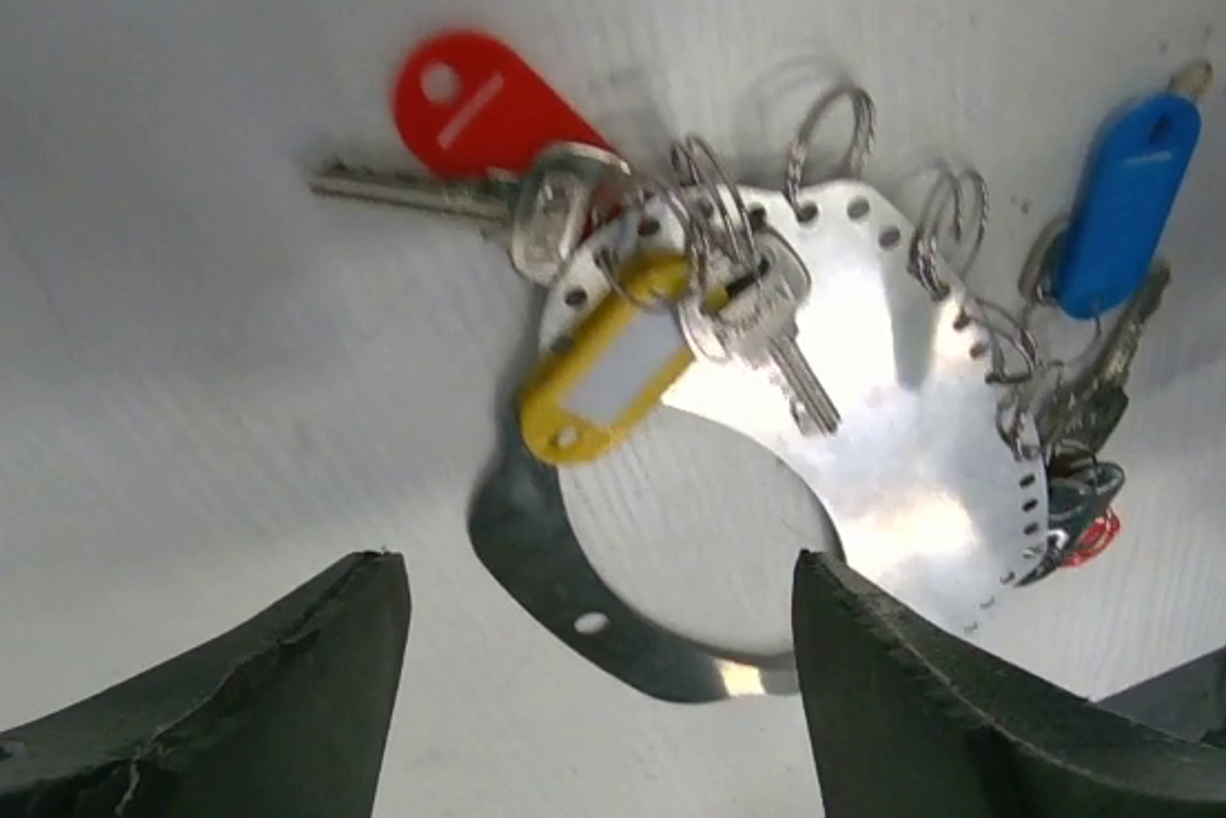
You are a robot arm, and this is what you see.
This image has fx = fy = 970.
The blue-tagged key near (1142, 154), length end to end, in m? Around 0.049m, longest side.
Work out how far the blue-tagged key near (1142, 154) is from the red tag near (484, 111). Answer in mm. About 129mm, straight-line.
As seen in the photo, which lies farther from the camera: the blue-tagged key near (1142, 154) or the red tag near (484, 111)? The blue-tagged key is more distant.
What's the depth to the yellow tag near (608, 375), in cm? Somewhere near 18.3cm.
